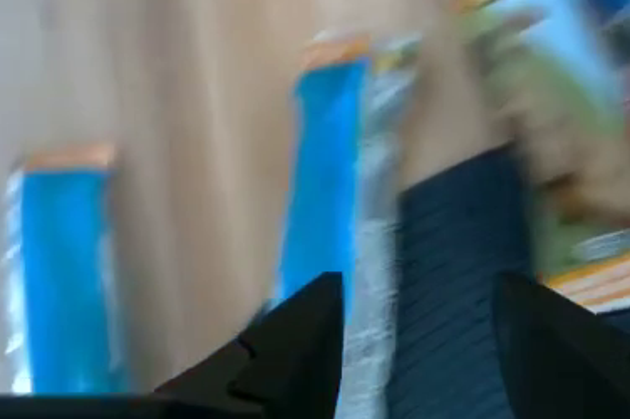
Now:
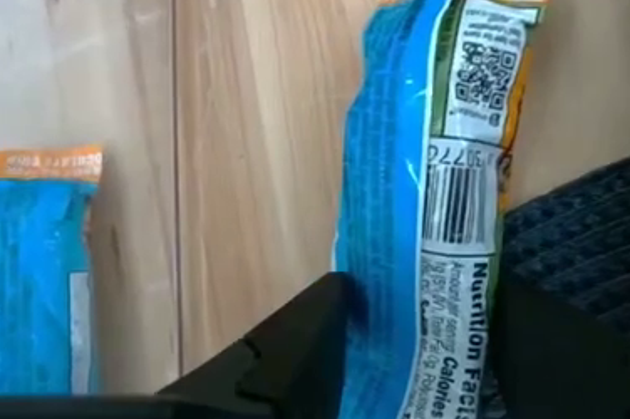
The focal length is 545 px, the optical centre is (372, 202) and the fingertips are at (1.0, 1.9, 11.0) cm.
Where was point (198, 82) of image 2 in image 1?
[169, 91]
